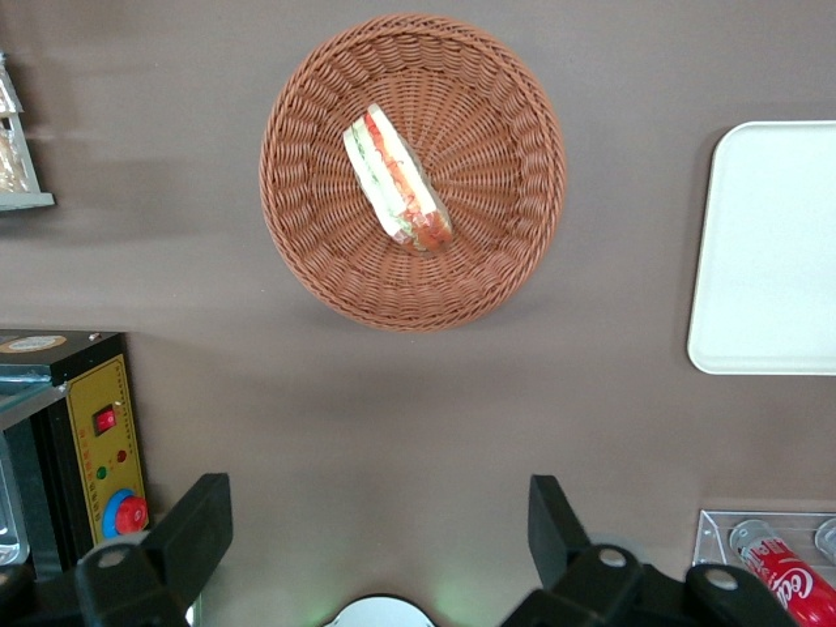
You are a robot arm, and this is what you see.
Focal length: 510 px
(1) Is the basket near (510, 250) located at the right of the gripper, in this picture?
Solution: Yes.
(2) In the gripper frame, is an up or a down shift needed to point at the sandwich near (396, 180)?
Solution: Go up.
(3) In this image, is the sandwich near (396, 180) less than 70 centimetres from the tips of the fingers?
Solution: Yes.
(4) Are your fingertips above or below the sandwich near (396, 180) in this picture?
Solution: The fingertips appear below the sandwich near (396, 180) in the picture.
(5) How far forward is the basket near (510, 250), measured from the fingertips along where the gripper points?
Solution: About 37.1 centimetres, forward only.
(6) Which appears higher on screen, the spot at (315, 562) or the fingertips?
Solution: The fingertips are higher in the picture.
